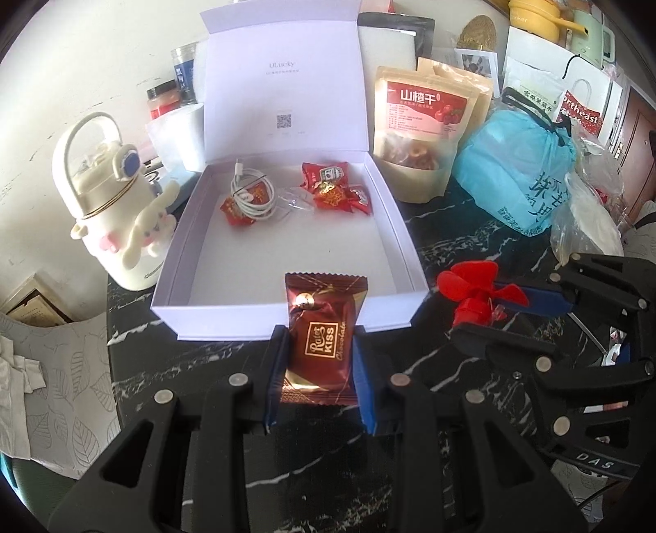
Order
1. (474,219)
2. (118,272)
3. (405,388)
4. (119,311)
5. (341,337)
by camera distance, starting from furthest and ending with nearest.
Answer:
(474,219), (119,311), (118,272), (341,337), (405,388)

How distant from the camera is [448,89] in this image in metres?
0.220

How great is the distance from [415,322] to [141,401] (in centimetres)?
27.1

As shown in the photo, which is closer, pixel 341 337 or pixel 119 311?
pixel 341 337

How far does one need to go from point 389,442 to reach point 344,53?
0.440 m

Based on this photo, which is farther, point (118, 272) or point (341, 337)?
point (118, 272)

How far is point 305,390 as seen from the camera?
0.107 metres

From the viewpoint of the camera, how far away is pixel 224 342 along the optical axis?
209mm

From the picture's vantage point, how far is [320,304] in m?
0.121

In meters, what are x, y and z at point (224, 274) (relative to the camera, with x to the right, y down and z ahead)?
(-0.100, 0.011, 0.251)

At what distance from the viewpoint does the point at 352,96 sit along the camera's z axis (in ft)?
0.914

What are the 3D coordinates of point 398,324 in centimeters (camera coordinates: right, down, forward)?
(7.1, 5.5, 21.4)

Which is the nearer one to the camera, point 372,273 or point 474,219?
point 372,273

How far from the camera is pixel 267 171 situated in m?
0.317

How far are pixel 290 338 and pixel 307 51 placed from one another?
35.1cm

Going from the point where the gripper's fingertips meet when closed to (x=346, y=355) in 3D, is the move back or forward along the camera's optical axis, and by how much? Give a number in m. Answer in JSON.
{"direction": "back", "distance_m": 0.022}

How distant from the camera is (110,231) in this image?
162 millimetres

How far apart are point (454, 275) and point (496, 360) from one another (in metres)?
0.054

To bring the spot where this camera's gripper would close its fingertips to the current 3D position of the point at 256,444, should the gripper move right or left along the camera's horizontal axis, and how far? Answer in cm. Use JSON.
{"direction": "left", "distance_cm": 4.9}

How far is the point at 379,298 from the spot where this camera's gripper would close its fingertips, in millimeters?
59

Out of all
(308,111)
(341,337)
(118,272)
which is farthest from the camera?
(308,111)

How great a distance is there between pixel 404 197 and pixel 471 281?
0.228 metres

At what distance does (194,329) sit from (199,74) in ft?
1.113

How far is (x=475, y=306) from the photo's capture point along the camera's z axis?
0.338ft

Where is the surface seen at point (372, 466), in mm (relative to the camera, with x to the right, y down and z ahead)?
(40, 155, 143)

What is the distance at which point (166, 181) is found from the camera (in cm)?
32.9

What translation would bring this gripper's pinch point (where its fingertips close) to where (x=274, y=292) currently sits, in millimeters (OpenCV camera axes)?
(-43, -7, 108)
